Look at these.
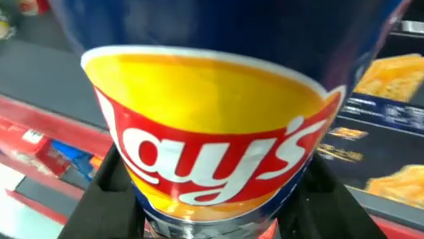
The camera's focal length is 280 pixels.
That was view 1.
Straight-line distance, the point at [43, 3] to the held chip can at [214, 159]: 66 cm.
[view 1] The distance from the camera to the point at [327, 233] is 7 cm.
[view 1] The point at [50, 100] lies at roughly 43 cm from the camera.
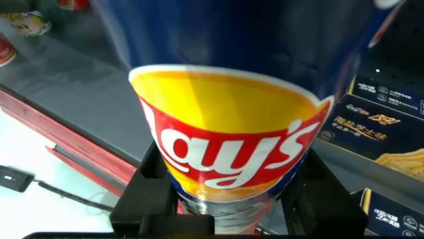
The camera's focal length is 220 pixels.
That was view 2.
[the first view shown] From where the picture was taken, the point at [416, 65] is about 28 cm away.
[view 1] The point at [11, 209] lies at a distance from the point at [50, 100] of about 125 cm.
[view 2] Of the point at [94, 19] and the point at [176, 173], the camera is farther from the point at [94, 19].
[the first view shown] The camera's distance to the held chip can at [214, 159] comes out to 5 cm.
